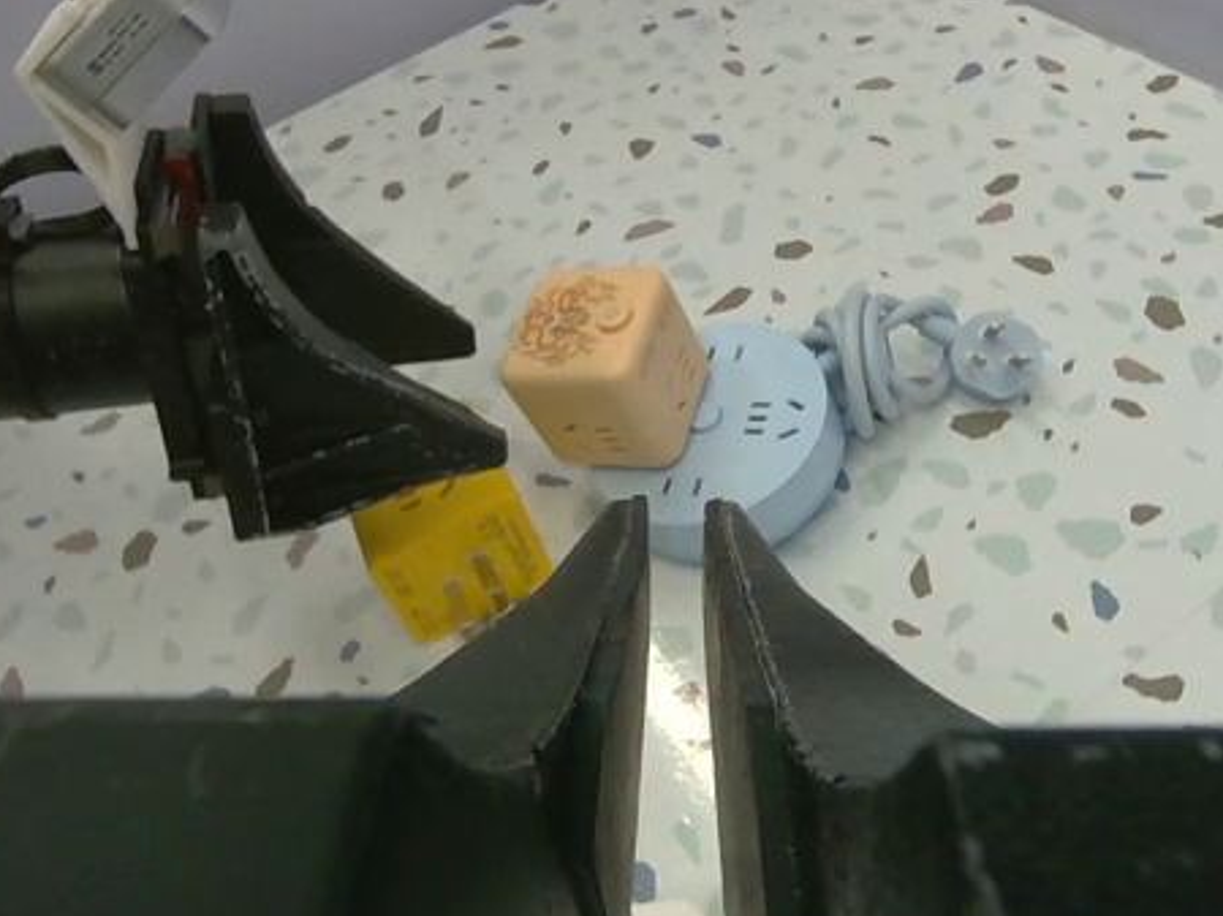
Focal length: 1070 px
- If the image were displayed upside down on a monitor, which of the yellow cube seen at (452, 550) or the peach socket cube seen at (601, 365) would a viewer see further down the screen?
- The peach socket cube.
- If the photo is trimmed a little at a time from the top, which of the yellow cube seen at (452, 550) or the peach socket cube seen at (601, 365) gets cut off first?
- The peach socket cube.
